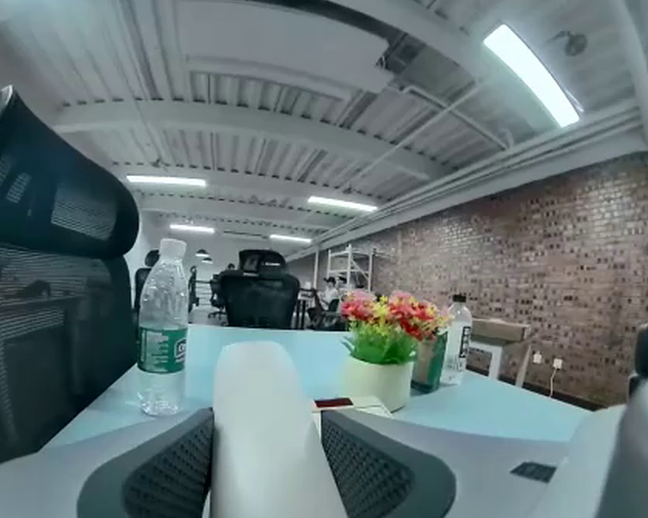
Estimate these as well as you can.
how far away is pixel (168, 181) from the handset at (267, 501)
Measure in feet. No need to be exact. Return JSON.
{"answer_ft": 12}

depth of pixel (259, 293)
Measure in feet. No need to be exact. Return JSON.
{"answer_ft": 4}

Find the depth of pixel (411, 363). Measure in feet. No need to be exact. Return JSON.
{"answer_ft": 1}

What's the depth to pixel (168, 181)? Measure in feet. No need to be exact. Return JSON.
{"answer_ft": 9}

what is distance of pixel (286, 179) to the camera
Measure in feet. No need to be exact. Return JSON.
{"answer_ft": 14}

